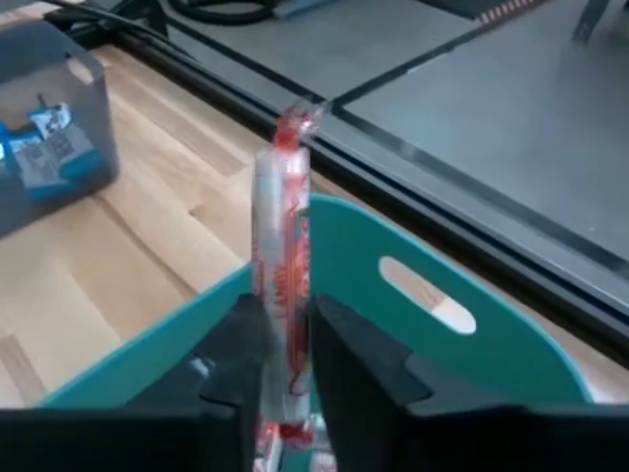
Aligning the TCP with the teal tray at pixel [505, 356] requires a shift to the right.
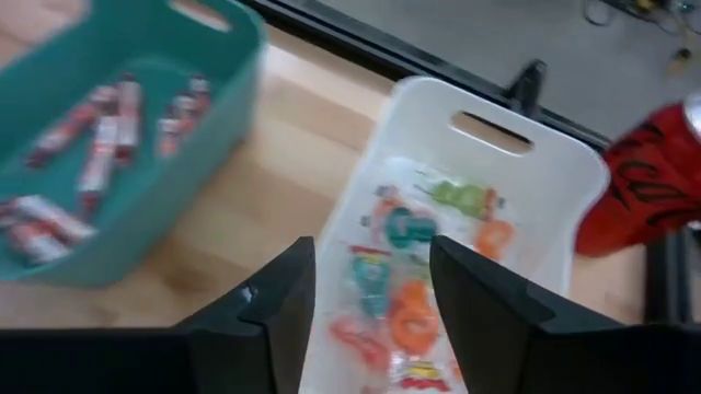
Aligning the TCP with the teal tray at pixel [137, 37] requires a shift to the left.
